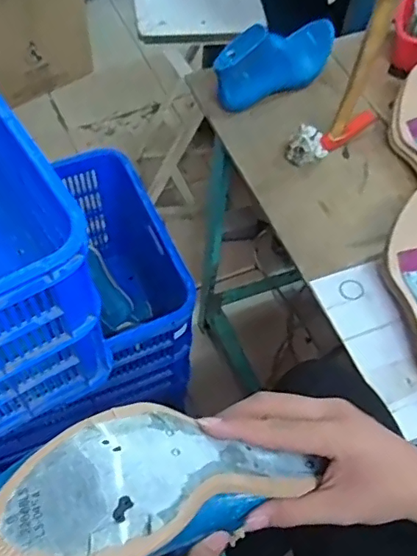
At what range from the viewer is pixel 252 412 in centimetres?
35.4

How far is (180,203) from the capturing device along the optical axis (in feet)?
5.994

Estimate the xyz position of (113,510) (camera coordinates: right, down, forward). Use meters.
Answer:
(-0.050, 0.124, 0.267)

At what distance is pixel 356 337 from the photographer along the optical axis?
2.243 feet

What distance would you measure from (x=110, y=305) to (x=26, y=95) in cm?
130.1

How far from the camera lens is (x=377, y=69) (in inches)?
39.24

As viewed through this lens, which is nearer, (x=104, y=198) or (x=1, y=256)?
(x=1, y=256)

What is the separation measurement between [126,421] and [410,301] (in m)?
0.475

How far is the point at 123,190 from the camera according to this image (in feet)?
3.645

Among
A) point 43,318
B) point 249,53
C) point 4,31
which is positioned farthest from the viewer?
point 4,31

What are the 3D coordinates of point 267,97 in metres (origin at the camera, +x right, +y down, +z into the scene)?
(0.091, -0.283, 0.925)

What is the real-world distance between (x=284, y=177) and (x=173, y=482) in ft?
2.020

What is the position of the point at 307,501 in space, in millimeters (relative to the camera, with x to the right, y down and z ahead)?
(68, 152, 349)

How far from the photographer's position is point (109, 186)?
1.123m

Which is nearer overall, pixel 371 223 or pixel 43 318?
pixel 43 318

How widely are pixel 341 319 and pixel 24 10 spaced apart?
172.4 centimetres

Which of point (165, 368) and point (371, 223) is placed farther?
point (165, 368)

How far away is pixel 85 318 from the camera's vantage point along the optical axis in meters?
0.661

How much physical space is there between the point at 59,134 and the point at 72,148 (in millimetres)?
72

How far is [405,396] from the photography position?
637mm

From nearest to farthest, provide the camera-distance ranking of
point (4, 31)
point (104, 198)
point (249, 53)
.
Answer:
point (249, 53)
point (104, 198)
point (4, 31)

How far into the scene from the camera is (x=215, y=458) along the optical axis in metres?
0.322

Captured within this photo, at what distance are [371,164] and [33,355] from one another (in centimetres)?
57.5
